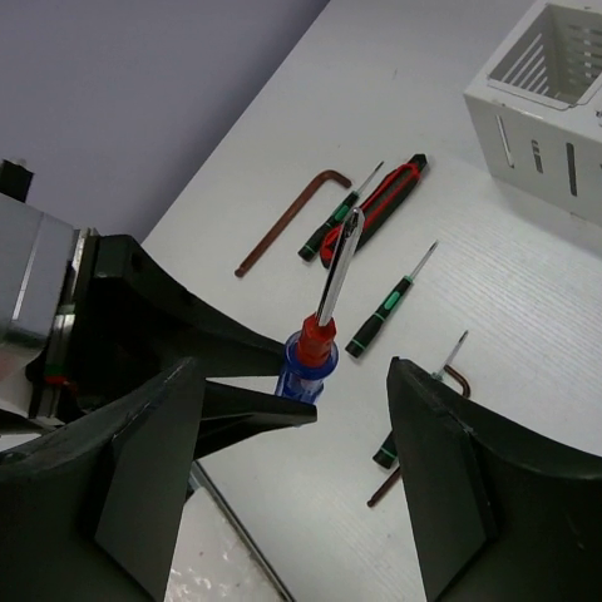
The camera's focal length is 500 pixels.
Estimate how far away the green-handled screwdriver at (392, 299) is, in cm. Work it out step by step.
True size ≈ 14.4 cm
Opposite edges: (350, 354), (437, 242)
Size in the image = sqrt((437 - 350)^2 + (354 - 242)^2) = 142 px
Distance from the camera = focal length * true size / size in the image = 500 * 14.4 / 142 = 50.7 cm
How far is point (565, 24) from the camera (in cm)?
39.0
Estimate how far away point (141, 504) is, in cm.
9.3
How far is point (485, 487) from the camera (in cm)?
7.0
